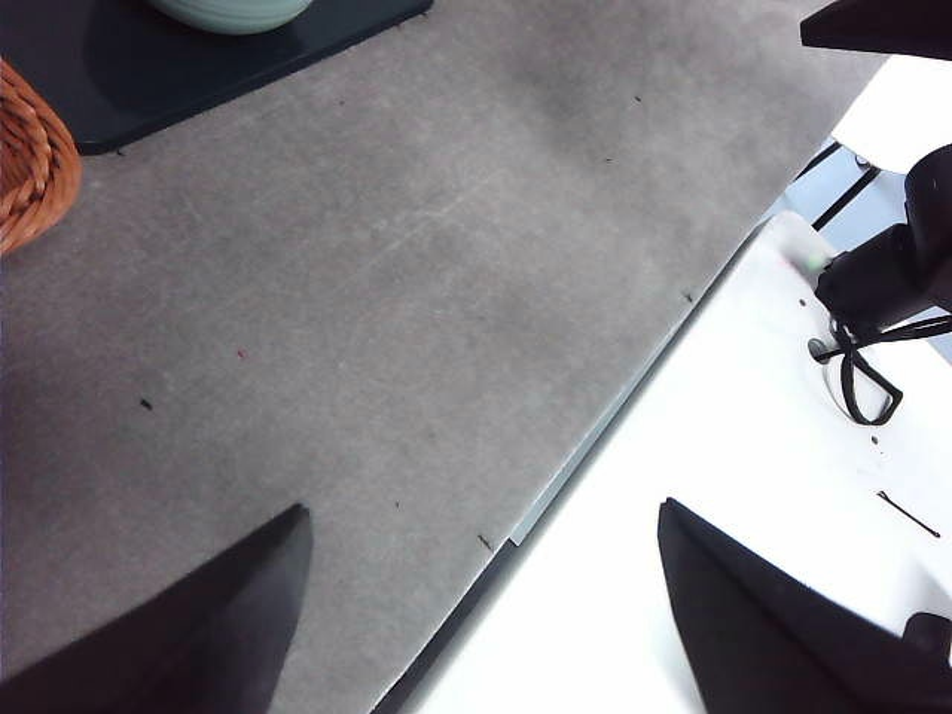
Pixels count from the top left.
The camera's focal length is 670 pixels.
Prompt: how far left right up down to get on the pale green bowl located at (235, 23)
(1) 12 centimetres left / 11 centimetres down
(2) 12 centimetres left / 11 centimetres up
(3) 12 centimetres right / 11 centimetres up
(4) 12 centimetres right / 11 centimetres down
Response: (2)

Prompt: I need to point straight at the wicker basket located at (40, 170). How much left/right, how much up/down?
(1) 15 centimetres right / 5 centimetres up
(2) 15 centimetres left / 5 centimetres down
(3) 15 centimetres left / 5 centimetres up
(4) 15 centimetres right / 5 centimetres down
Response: (3)

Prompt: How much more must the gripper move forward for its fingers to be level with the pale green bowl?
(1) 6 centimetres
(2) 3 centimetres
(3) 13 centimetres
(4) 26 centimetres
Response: (4)

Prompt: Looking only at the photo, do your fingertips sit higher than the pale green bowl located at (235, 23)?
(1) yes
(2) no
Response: (2)

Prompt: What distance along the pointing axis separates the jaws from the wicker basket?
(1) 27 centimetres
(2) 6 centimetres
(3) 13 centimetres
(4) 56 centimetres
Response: (3)

